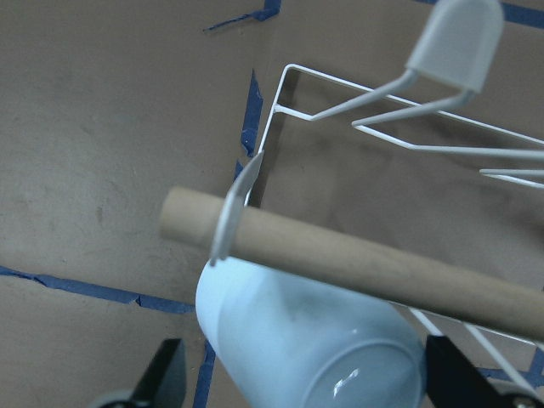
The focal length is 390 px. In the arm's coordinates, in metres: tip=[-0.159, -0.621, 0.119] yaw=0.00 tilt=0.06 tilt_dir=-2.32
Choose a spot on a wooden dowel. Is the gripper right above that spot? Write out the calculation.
Wooden dowel: at (290, 246)
Spot straight below the gripper: (297, 264)
Gap right in the image ~ -0.005 m
Gap up in the image ~ 0.058 m
Image right, in the arm's axes = (cos(yaw), sin(yaw)) = (cos(0.00), sin(0.00)) = (1.000, 0.000)
Image up, in the arm's axes = (-sin(yaw), cos(yaw)) = (0.000, 1.000)
Move = gap right * image right + gap up * image up = -0.005 * (1.000, 0.000) + 0.058 * (0.000, 1.000) = (-0.005, 0.058) m
Target = tip + move = (-0.159, -0.621) + (-0.005, 0.058) = (-0.164, -0.563) m
Length of the move = sqrt((-0.005)**2 + 0.058**2) = 0.058 m
Lined up (within 0.02 m)? 0.058 >= 0.02, so no
